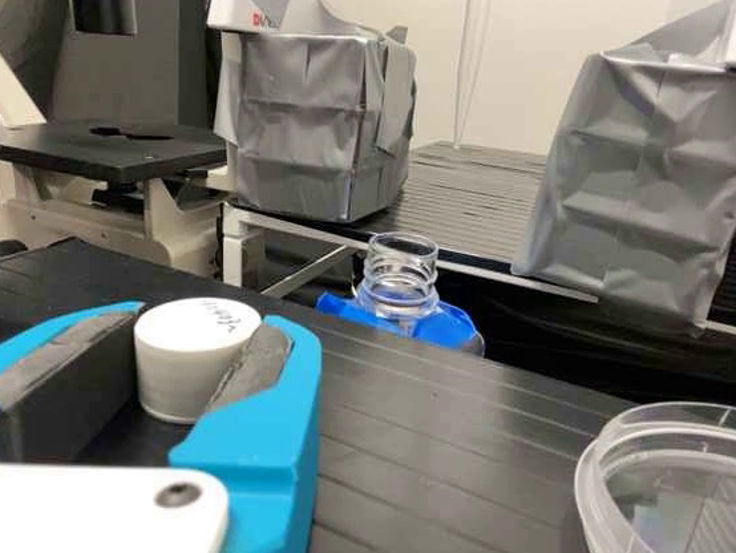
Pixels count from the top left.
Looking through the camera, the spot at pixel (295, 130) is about 36.9 cm away.
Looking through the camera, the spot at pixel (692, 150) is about 26.1 cm away.
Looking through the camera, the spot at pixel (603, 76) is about 26.8 cm away.
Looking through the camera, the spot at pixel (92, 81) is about 107.2 cm away.
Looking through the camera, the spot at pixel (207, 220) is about 47.7 cm away.
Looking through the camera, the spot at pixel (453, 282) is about 36.3 cm away.
